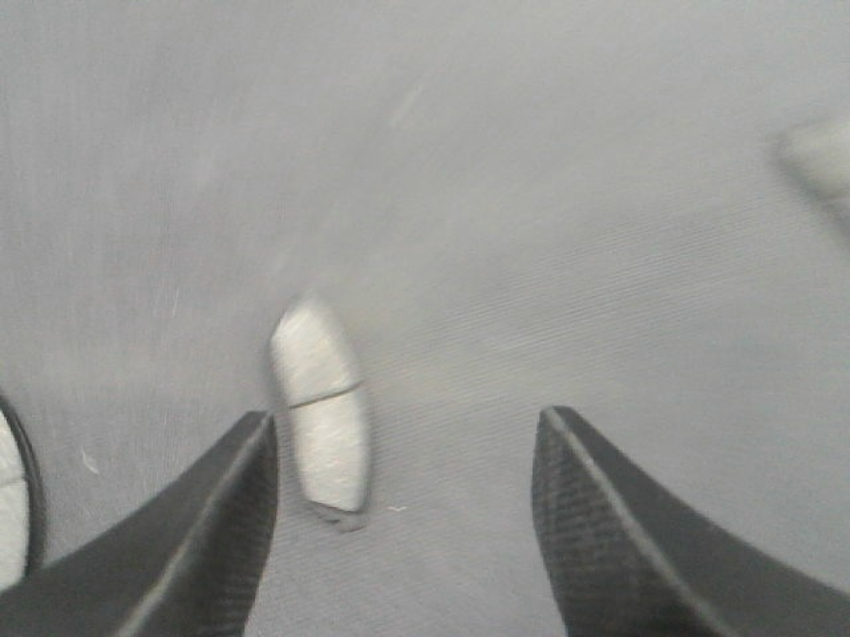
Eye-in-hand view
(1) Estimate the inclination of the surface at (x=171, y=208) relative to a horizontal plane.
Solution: Roughly 0°.
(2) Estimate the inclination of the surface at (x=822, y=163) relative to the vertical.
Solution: Roughly 80°.
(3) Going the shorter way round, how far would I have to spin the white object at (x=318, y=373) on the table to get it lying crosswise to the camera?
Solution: Roughly 72°.
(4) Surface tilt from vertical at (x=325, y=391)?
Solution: Roughly 89°.
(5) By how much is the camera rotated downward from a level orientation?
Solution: Roughly 69°.
